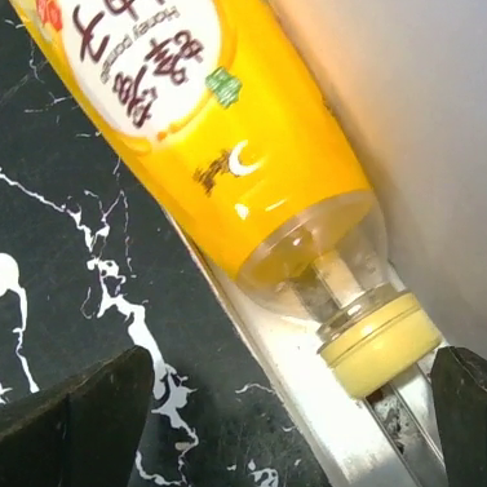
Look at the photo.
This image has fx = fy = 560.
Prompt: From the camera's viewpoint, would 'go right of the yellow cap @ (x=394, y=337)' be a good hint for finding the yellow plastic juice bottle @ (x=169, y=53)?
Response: no

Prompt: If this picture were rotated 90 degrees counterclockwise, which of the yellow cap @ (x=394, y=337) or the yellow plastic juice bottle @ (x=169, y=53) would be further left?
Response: the yellow plastic juice bottle

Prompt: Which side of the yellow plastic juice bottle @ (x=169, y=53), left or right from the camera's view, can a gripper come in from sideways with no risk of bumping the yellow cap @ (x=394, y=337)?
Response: left

